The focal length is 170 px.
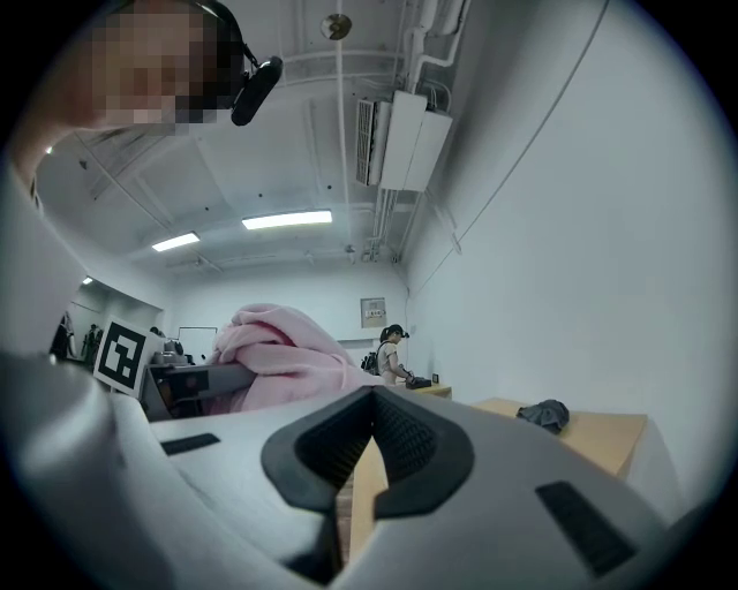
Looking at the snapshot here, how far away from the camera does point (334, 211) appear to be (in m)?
2.576

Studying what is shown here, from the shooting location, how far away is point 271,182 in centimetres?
203.0

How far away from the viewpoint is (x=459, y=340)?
1650 mm

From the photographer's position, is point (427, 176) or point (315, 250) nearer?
point (427, 176)

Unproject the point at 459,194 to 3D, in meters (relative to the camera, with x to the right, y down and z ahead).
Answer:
(0.898, -1.048, 1.519)

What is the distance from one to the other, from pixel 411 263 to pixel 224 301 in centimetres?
387.8

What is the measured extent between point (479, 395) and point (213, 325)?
14.808 ft

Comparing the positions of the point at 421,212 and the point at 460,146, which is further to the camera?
the point at 421,212

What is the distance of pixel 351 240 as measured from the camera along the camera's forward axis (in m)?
2.817

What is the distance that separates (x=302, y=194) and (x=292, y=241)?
103.7 cm

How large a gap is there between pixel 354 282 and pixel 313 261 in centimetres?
94.8

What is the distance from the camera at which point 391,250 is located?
3.322 m

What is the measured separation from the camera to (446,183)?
5.596ft

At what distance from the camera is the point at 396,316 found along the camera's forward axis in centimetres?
320.6

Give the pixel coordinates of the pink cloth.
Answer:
(284, 345)

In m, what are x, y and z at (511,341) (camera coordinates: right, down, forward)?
(0.963, 0.310, 0.992)

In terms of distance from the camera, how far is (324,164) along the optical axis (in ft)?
6.317

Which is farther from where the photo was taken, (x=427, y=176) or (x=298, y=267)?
(x=298, y=267)
